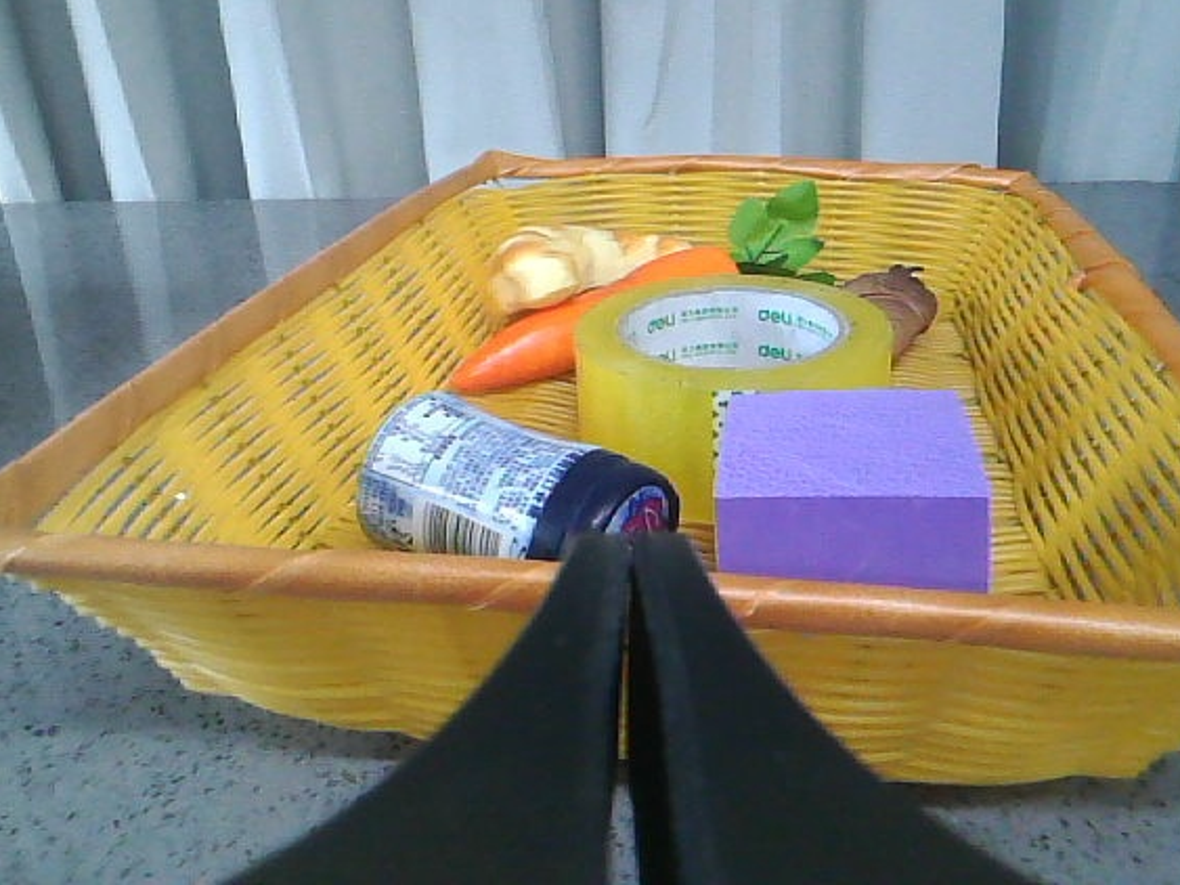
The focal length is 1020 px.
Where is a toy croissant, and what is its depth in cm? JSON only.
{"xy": [554, 261], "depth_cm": 43.9}
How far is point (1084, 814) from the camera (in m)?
0.23
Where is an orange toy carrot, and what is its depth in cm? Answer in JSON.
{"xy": [522, 351], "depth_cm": 42.0}
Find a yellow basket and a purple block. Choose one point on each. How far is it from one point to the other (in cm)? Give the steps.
Yellow basket: at (219, 424), depth: about 30.3 cm
Purple block: at (856, 483), depth: about 22.7 cm
Difference across the image: about 17.2 cm
Depth difference = 30.3 - 22.7 = 7.6 cm
Distance = sqrt(difference across the image^2 + depth difference^2) = sqrt(17.2^2 + 7.6^2) = 18.8 cm
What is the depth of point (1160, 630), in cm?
18.2
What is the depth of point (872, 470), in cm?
23.1
